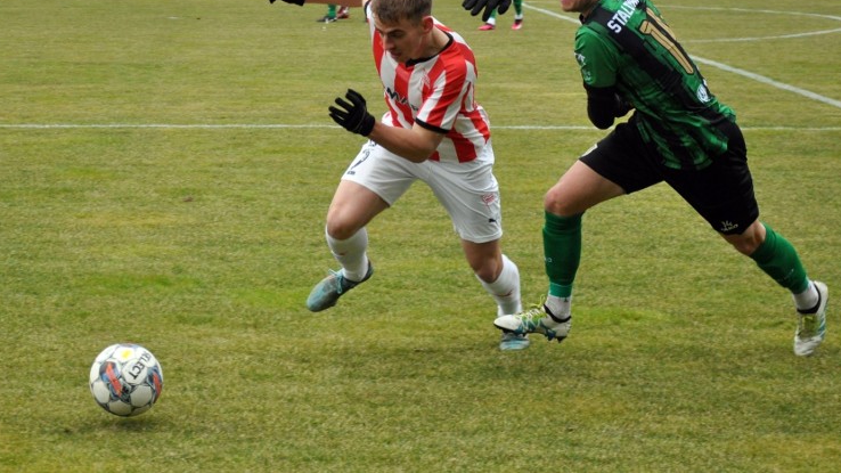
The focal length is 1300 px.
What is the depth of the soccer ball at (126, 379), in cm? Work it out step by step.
Edges: (88, 379), (163, 379)
Actual span ≈ 25.9 cm
Span in pixels = 163 − 88 = 75 px
Depth = focal length × actual span ÷ span in pixels = 1300 × 25.9 ÷ 75 = 448.9 cm
